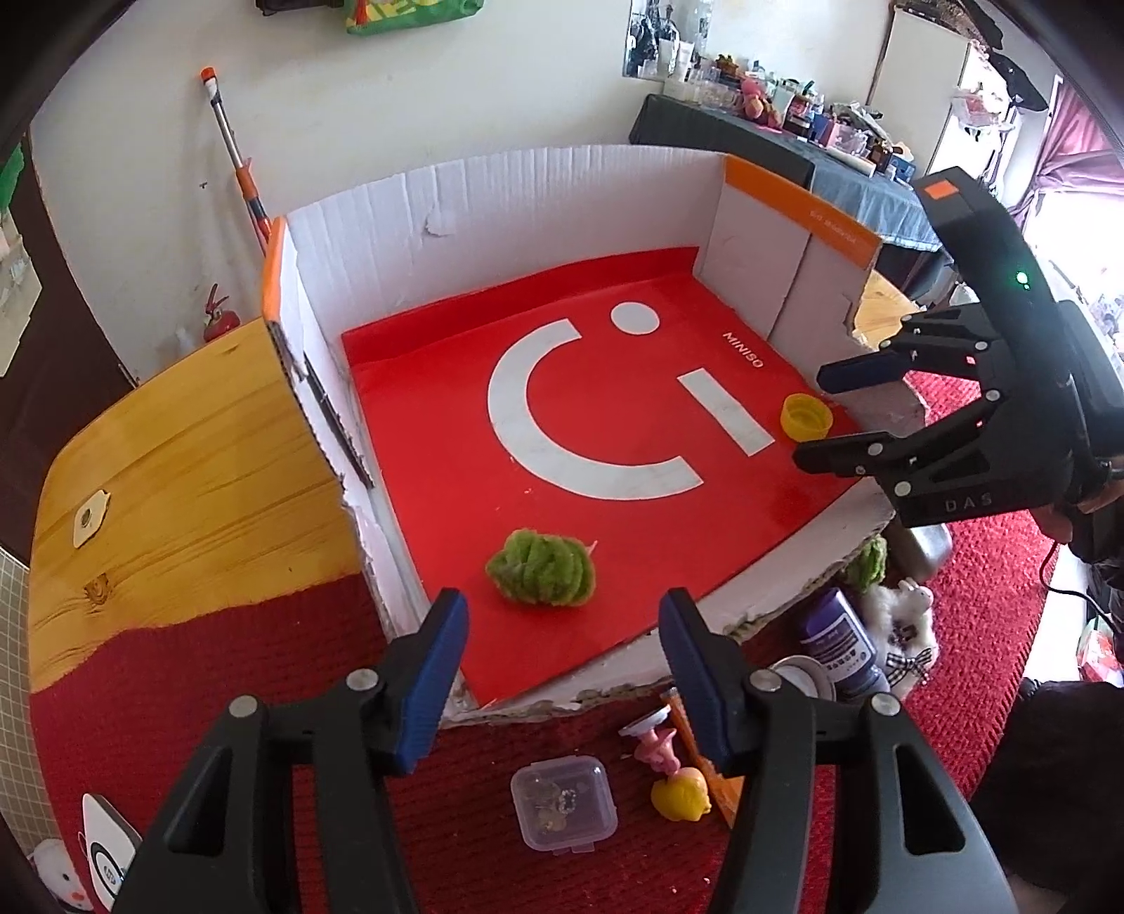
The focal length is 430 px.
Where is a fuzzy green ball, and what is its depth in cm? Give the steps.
Location: (542, 566)
Edges: (488, 559), (595, 581)
Apparent size = sqrt((595 - 488)^2 + (581 - 559)^2) = 109 px
Real size: about 3.8 cm
Distance = focal length * real size / apparent size = 430 * 3.8 / 109 = 15.0 cm
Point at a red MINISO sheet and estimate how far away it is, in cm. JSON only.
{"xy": [562, 507], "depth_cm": 18.6}
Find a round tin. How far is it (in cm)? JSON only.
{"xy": [801, 671], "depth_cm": 15.0}
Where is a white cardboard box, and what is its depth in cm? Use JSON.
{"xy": [491, 189], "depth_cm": 18.3}
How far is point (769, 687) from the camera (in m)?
0.07
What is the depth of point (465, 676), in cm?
14.2
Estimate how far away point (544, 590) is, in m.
0.14
